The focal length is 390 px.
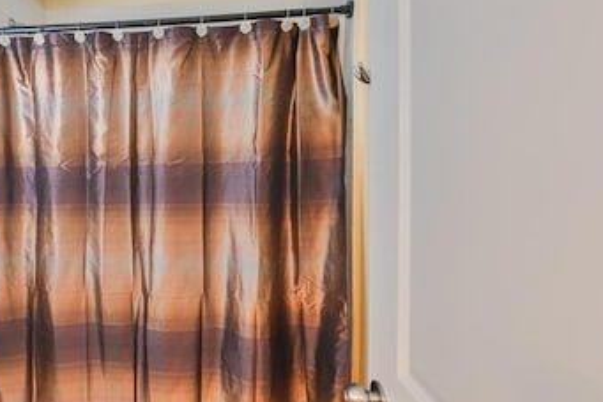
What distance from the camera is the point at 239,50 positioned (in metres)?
1.25

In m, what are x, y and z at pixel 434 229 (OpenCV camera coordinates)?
(0.18, 0.04, 0.66)

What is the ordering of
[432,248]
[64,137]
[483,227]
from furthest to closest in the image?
[64,137], [432,248], [483,227]

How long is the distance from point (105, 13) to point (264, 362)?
1.83m

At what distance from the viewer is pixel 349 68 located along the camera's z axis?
1.35 meters

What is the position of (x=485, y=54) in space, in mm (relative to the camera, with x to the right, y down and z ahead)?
(205, -179, 531)

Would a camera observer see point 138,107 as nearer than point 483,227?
No

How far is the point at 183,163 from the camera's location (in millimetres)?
1244

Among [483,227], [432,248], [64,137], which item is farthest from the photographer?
[64,137]

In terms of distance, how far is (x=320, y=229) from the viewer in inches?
51.8

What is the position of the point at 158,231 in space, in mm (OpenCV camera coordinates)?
(-487, 100, 1241)

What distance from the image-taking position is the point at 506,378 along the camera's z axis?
1.75ft

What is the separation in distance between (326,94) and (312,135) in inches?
5.3

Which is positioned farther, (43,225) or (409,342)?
(43,225)

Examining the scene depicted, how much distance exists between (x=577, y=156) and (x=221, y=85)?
3.34 feet

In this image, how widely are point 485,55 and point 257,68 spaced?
0.85 m

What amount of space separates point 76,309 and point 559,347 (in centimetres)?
129

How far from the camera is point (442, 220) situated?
0.64 m

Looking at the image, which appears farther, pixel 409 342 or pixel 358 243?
pixel 358 243

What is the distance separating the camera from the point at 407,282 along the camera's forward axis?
2.44 feet

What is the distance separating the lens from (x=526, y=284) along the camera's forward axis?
1.64 feet

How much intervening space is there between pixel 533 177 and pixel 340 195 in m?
0.84

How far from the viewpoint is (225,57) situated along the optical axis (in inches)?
48.9
